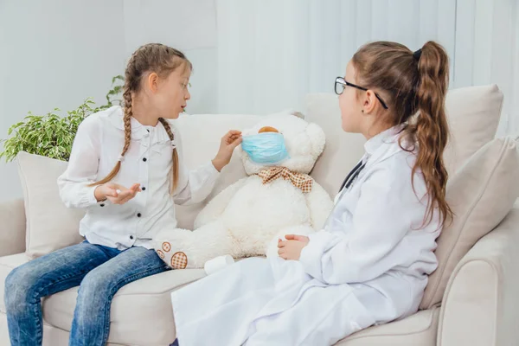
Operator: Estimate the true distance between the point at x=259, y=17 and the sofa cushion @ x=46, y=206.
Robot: Approximately 1.22 m.
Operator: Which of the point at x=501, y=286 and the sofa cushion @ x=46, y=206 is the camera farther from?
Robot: The sofa cushion @ x=46, y=206.
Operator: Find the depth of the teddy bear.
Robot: Approximately 2.55 m.
